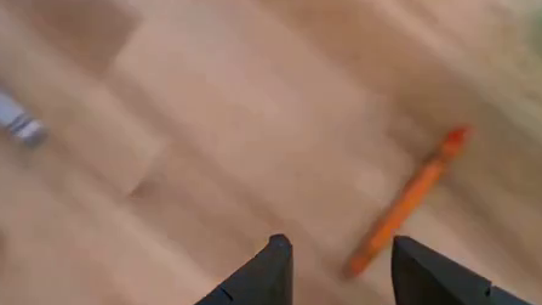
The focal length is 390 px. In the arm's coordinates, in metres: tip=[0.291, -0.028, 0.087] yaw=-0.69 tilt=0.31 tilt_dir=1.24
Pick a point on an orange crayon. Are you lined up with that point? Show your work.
Orange crayon: pixel (408, 201)
Spot straight below the gripper: (352, 206)
Error right in the image ≈ 0.029 m
Error up in the image ≈ 0.003 m
Image right, in the arm's axes = (cos(yaw), sin(yaw)) = (cos(-0.69), sin(-0.69)) = (0.771, -0.637)
Image up, in the arm's axes = (-sin(yaw), cos(yaw)) = (0.637, 0.771)
Move = error right * image right + error up * image up = 0.029 * (0.771, -0.637) + 0.003 * (0.637, 0.771) = (0.024, -0.016) m
New position = tip + move = (0.291, -0.028) + (0.024, -0.016) = (0.315, -0.044) m
Length of the move = sqrt(0.024^2 + (-0.016)^2) = 0.029 m
Lined up (within 0.02 m)? 0.029 >= 0.02, so no
